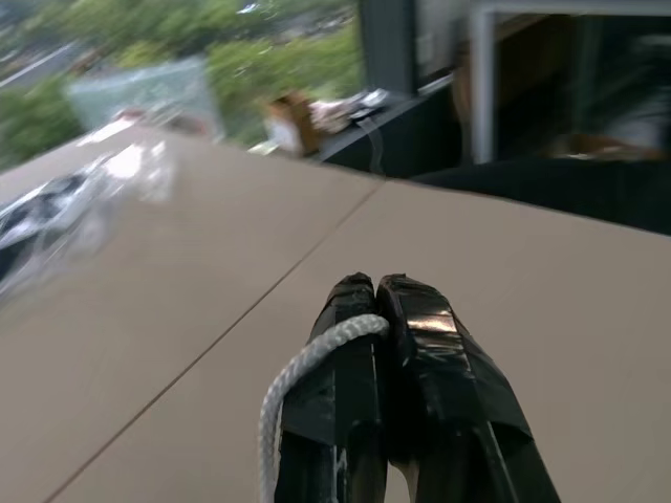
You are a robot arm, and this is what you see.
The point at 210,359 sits eleven inches from the camera.
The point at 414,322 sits three inches from the camera.
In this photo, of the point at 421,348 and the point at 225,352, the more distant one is the point at 225,352.
